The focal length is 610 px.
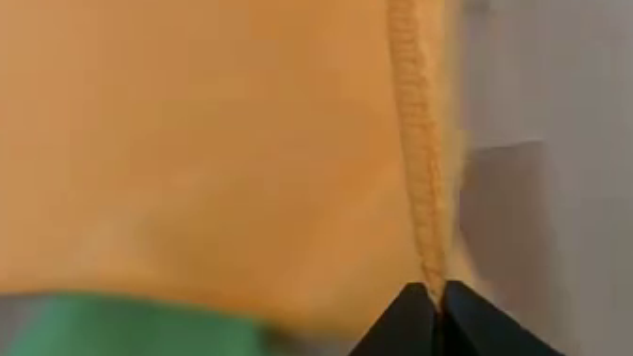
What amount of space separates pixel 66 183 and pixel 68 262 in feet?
0.086

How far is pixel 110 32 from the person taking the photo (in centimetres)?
21.6

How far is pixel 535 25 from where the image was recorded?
196 millimetres

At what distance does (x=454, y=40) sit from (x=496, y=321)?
134 mm

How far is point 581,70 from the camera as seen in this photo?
0.628ft

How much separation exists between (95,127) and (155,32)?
3.7 cm

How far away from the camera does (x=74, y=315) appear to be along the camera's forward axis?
8.19 inches

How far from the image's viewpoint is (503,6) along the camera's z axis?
0.198 metres

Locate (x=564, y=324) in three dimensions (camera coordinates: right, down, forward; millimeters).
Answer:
(78, 46, 184)

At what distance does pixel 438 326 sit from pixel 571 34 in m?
0.144

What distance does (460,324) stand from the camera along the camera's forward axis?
0.084 meters

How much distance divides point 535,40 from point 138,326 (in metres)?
0.159

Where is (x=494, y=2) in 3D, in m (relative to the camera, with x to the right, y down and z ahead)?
(0.059, -0.058, 0.199)

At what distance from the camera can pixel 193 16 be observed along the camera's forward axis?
210 millimetres

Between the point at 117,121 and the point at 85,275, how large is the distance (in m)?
0.051

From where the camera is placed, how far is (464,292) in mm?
97

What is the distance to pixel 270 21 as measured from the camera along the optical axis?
0.203 meters

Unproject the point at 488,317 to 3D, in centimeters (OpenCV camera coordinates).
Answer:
(2.5, 2.0, 8.5)
